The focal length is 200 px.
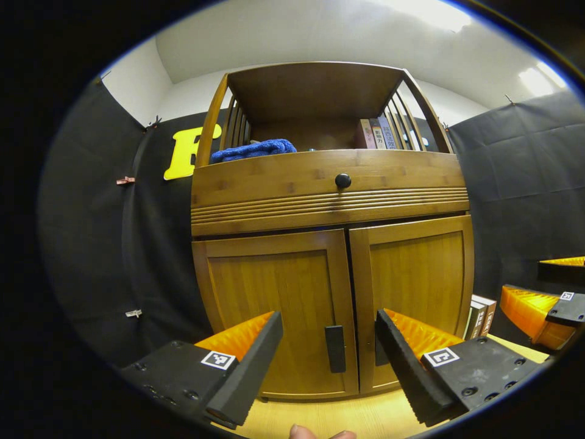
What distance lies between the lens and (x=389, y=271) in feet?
1.00

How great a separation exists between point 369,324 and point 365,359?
0.367ft

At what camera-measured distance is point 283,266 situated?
323 mm

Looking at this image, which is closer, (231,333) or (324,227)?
(231,333)

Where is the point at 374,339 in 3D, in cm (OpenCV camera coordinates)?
(15.0, 27.2, 29.0)

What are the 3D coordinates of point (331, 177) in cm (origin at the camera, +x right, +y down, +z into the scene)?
(6.6, -8.5, 32.9)

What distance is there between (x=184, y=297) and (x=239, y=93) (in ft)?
3.23

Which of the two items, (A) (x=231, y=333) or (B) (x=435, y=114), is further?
(B) (x=435, y=114)

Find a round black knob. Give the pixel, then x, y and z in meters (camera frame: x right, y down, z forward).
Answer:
(342, 180), at (0.081, -0.072, 0.305)

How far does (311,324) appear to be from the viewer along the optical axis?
309mm

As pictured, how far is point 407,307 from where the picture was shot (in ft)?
0.96

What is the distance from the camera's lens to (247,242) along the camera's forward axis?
1.076 ft

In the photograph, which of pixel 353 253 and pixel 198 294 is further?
pixel 198 294

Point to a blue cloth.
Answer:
(253, 149)

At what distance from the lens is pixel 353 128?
2.442 feet

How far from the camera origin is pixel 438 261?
29.2 cm

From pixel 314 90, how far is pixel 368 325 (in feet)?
2.64

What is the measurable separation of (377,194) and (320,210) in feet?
0.35

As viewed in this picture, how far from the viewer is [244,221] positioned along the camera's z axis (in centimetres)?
33.1
